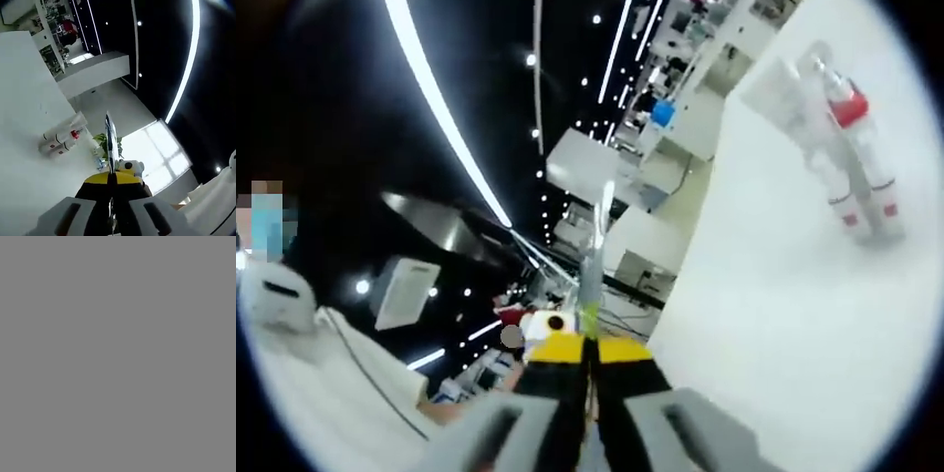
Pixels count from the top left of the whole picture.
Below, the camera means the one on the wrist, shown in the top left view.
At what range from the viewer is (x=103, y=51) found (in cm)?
422.0

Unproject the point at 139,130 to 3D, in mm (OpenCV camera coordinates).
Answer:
(609, 351, 2895)

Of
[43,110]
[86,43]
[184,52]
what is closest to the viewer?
[43,110]

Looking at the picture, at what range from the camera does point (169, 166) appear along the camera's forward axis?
231.0 cm

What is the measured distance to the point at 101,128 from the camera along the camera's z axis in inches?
115.99

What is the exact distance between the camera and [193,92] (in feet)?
5.84

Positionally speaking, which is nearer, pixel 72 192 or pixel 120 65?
pixel 72 192

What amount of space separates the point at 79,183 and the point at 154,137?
267.4 centimetres

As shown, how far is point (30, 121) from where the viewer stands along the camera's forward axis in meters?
0.27

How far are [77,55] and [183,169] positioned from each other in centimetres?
701.7

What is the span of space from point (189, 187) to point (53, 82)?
366.2cm

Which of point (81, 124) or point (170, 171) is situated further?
point (170, 171)

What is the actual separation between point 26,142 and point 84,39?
6.60 meters

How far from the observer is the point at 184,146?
8.404 feet

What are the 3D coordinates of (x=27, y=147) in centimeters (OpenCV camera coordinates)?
(-25.2, 7.9, 19.8)

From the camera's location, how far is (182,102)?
2209mm

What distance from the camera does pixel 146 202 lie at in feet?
0.16
